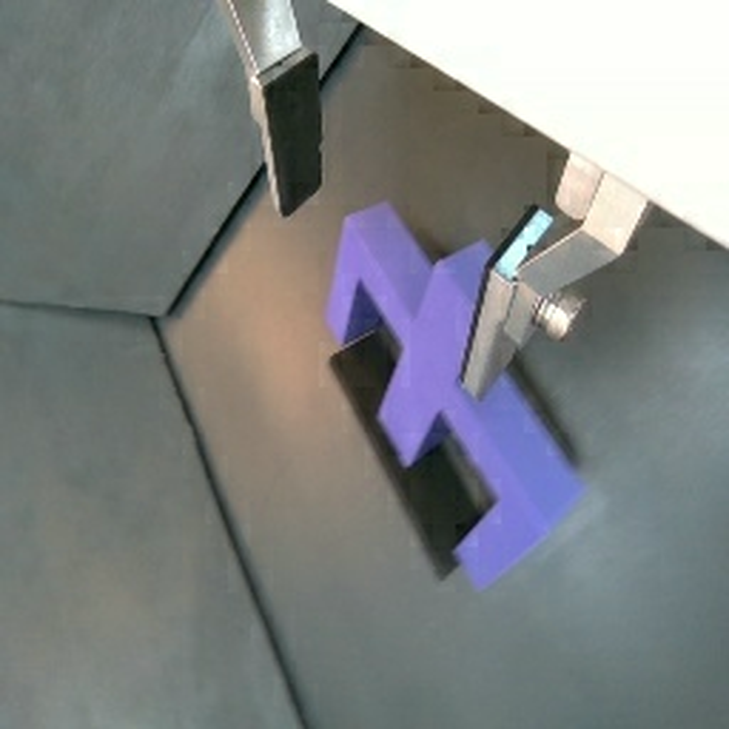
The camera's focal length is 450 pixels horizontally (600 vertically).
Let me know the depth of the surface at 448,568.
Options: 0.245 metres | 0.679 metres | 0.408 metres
0.245 metres
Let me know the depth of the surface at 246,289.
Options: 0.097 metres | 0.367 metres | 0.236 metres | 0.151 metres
0.367 metres
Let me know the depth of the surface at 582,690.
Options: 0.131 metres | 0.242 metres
0.242 metres
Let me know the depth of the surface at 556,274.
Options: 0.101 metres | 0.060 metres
0.101 metres
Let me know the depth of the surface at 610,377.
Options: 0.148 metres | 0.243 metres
0.243 metres
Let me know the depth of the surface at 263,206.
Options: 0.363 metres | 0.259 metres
0.363 metres
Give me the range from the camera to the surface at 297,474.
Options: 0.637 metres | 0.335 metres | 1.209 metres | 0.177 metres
0.335 metres
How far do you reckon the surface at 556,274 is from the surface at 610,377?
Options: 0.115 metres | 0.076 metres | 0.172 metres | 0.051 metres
0.172 metres
